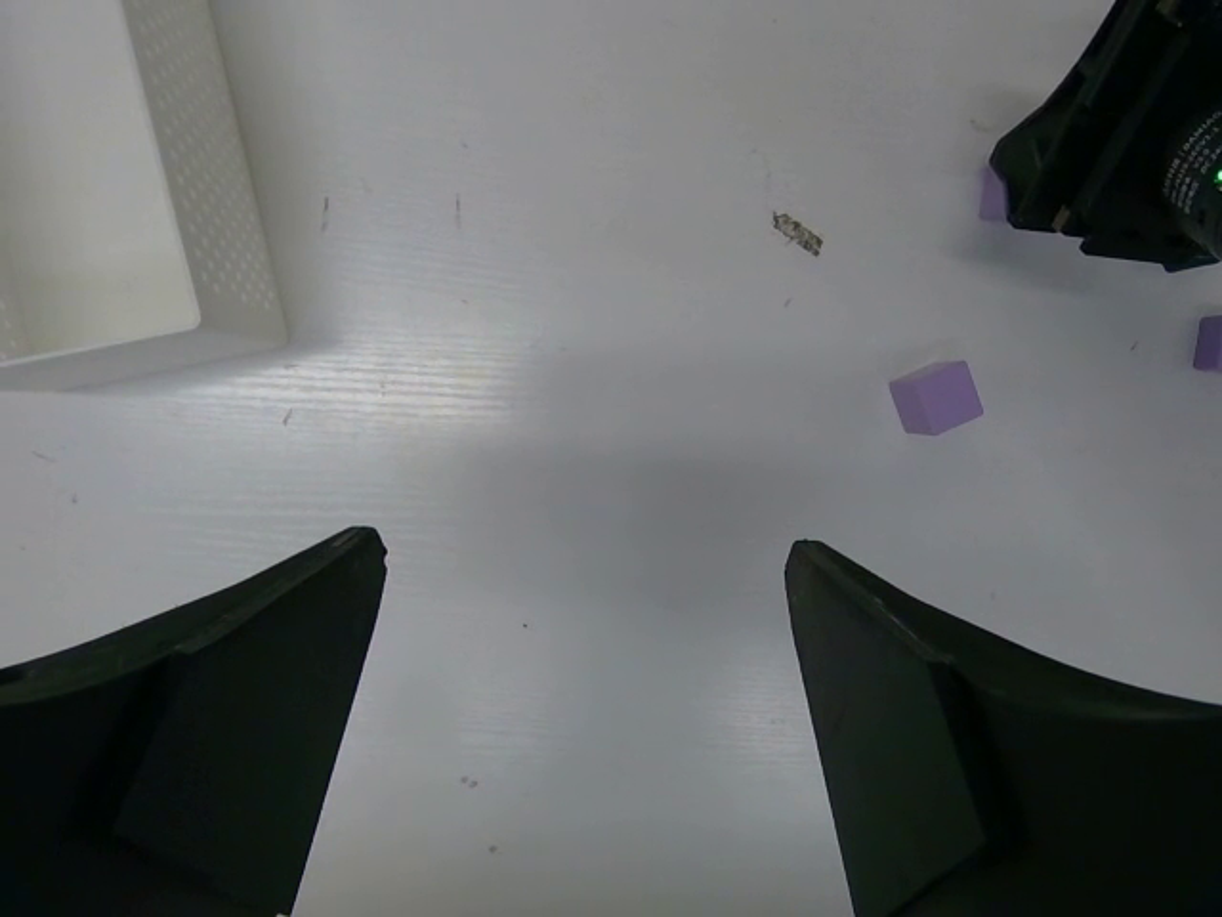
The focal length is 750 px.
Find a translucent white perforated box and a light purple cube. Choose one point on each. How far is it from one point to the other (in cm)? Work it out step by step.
Translucent white perforated box: at (134, 247), depth: about 35.7 cm
Light purple cube: at (936, 396), depth: about 37.5 cm
Difference across the image: about 39.8 cm
Depth difference = 37.5 - 35.7 = 1.8 cm
Straight-line distance = sqrt(difference across the image^2 + depth difference^2) = sqrt(39.8^2 + 1.8^2) = 39.8 cm
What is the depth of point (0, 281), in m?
0.349
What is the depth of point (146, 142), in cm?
35.3
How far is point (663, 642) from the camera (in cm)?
40.2
